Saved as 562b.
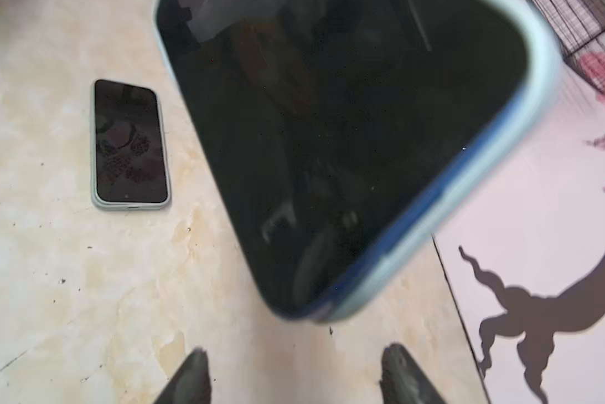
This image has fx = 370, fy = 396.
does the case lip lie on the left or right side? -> right
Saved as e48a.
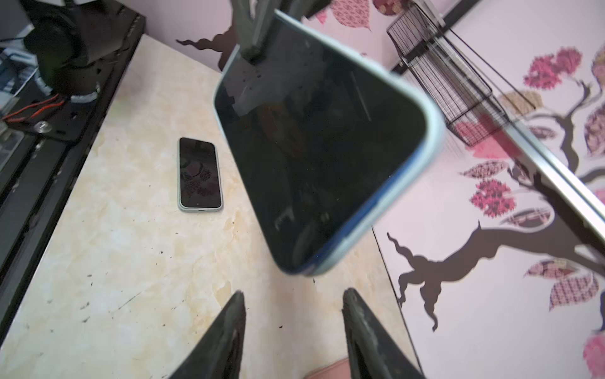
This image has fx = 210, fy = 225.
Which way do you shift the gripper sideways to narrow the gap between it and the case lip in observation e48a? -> right
